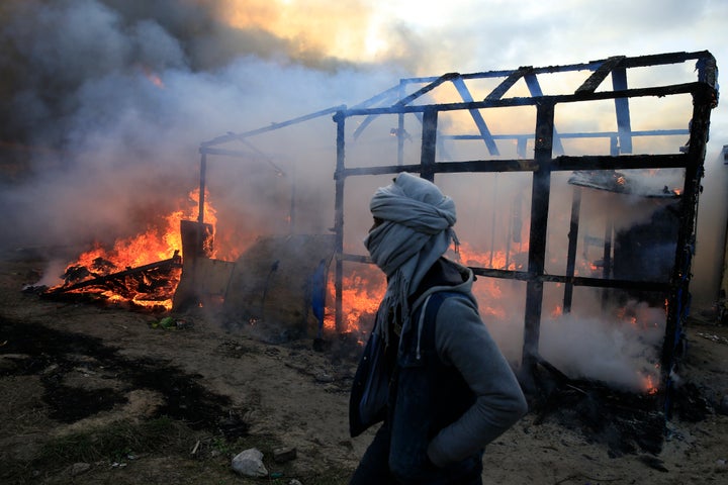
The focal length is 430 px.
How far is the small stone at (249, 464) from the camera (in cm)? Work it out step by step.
Edge pixels: (231, 467), (265, 467)
Physical size ≈ 31.5 cm
Size in pixels = 265 − 231 = 34 px
Depth = focal length × physical size / size in pixels = 430 × 31.5 / 34 = 398.4 cm
